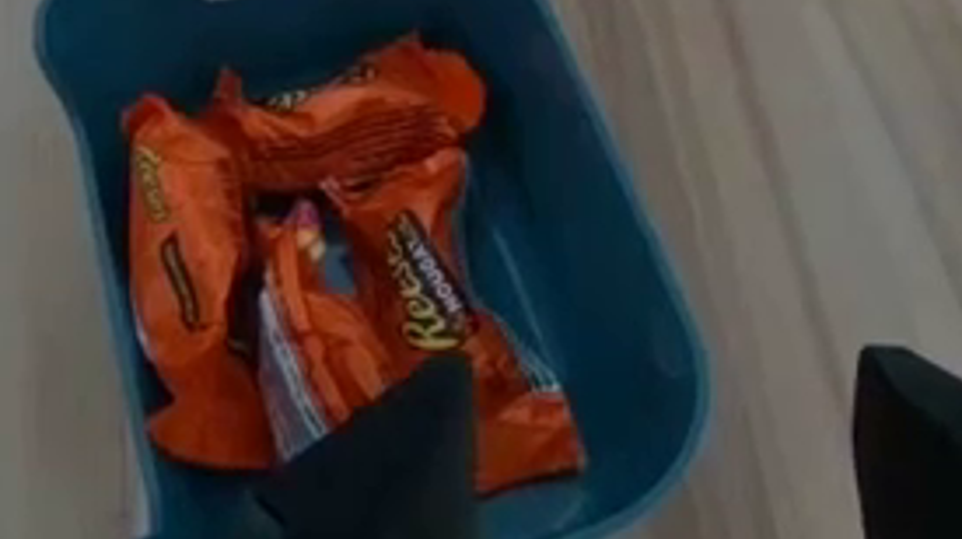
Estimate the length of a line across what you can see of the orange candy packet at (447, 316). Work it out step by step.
True span ≈ 7.4 cm
Opposite edges: (388, 174), (517, 481)
Span in pixels = √((517 − 388)² + (481 − 174)²) = 333 px
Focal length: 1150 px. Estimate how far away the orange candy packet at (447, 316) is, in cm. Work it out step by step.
Distance = focal length × true span ÷ span in pixels = 1150 × 7.4 ÷ 333 = 25.6 cm
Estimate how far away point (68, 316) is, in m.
0.266
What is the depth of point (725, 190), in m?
0.290
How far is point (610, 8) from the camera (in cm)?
31.8
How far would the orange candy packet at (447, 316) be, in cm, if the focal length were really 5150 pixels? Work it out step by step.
Distance = focal length × true span ÷ span in pixels = 5150 × 7.4 ÷ 333 = 114.4 cm
